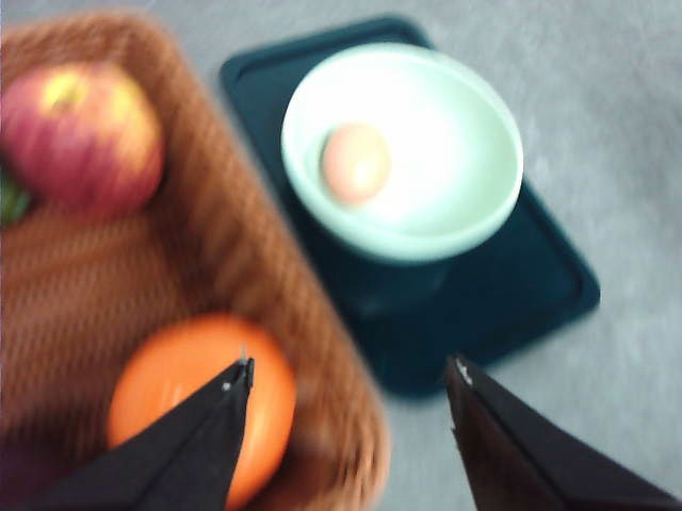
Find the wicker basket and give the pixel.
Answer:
(214, 245)

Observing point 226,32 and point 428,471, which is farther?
point 226,32

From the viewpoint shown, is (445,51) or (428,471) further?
(445,51)

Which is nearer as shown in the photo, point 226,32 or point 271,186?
point 271,186

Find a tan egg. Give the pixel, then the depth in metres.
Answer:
(357,162), 0.295 metres

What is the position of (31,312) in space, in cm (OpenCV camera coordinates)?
(-16.6, 3.0, 24.9)

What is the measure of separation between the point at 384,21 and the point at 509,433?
14.30 inches

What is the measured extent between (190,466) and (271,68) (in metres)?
0.32

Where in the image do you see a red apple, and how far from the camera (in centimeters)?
[80,132], 21.9 centimeters

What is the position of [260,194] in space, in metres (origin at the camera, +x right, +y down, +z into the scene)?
(-0.048, -0.031, 0.244)

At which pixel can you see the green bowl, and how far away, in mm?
(453,160), 324 mm

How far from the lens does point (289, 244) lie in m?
0.24

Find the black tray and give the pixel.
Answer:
[533, 289]

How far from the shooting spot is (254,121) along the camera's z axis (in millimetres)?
330

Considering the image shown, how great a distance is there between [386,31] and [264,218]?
0.22m

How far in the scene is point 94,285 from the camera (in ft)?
0.85

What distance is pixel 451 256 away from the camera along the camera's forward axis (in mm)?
318

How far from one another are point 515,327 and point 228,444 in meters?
0.23

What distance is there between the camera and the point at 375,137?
11.89 inches

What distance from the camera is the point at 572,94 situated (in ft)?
1.30

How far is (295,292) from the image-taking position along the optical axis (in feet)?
0.73

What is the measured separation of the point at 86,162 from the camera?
0.738ft
